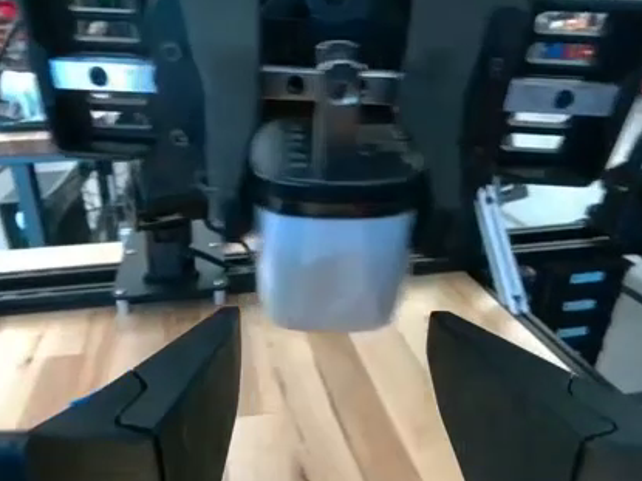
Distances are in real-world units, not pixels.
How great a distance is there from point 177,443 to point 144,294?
0.518 m

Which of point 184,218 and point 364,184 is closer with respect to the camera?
point 364,184

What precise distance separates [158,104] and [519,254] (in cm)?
60.5

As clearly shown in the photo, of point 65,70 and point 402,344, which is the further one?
point 402,344

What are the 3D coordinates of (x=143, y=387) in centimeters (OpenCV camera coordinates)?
(-2.5, 2.1, 6.9)

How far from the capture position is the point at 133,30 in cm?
15.4

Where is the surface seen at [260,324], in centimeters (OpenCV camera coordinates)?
(-6.6, 9.0, 53.7)

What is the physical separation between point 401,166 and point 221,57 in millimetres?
56

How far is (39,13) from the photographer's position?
0.145m

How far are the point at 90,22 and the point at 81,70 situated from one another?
0.64 inches

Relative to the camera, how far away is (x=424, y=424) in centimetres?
40.3

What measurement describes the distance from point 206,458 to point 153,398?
0.016 m

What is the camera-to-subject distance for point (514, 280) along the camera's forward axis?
0.581 m

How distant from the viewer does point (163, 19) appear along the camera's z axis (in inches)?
5.23

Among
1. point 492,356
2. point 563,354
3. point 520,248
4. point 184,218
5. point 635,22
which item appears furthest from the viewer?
point 520,248

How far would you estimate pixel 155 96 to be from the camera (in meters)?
0.143

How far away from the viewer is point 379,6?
15.6 centimetres

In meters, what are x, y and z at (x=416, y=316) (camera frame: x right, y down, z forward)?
(0.104, 0.084, 0.556)

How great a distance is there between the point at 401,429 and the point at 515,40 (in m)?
0.330

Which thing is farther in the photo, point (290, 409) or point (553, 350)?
point (553, 350)

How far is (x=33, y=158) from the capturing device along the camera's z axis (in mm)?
1414

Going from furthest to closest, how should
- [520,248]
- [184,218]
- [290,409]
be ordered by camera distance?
[520,248]
[184,218]
[290,409]

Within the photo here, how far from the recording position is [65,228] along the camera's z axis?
1.798 meters
